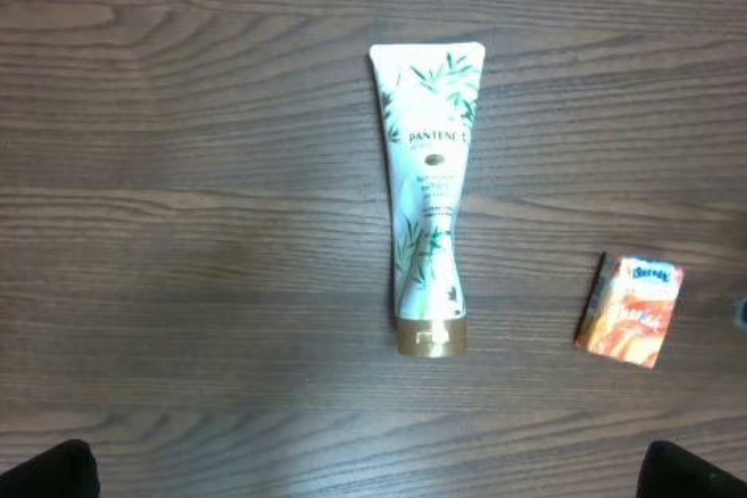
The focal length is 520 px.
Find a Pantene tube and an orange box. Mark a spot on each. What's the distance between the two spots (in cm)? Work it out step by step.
Pantene tube: at (428, 72), depth ≈ 34.4 cm
Orange box: at (627, 320), depth ≈ 36.4 cm
Difference across the image ≈ 22.0 cm
Depth difference = 36.4 − 34.4 = 2.0 cm
Total distance = √(difference across the image² + depth difference²) = √(22.0² + 2.0²) = 22.1 cm
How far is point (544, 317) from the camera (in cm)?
39.2
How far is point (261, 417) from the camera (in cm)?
38.7
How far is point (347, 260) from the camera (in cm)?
37.7
